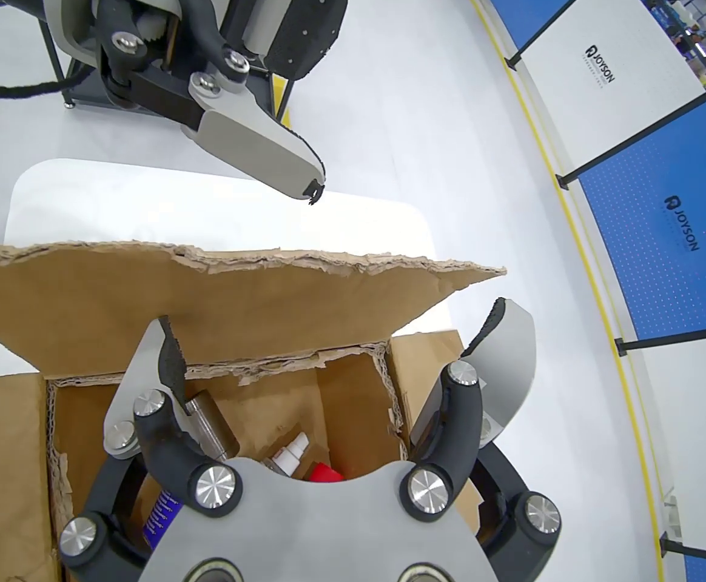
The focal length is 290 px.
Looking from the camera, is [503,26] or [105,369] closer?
[105,369]

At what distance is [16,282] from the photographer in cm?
8.3

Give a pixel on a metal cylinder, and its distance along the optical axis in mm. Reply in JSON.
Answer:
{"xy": [210, 425], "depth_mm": 262}

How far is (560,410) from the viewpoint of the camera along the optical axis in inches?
66.35

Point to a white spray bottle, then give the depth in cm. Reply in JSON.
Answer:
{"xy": [293, 448], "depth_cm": 30.9}

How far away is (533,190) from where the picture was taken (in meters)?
2.28

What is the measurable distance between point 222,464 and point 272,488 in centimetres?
1.2

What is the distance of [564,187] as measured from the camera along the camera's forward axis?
2.54 meters

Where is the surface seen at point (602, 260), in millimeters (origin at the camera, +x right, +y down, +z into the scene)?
(1942, -230, 2340)

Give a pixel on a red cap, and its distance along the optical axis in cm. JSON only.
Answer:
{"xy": [326, 471], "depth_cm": 30.6}

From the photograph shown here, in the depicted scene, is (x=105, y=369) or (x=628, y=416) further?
(x=628, y=416)

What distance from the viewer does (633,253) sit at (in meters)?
2.17

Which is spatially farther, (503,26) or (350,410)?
(503,26)

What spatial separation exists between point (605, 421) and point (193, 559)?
2561 millimetres

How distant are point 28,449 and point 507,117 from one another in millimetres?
3113

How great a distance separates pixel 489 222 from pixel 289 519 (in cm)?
206.4

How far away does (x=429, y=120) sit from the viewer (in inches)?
75.31

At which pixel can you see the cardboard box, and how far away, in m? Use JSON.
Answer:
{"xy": [349, 402], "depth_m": 0.298}

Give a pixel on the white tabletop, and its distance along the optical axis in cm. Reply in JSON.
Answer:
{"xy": [82, 202], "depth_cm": 29.3}

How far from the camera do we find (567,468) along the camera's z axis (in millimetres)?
1574

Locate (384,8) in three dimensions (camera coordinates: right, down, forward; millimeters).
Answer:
(230, -2118, 2112)

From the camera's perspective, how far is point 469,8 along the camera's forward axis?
113.43 inches
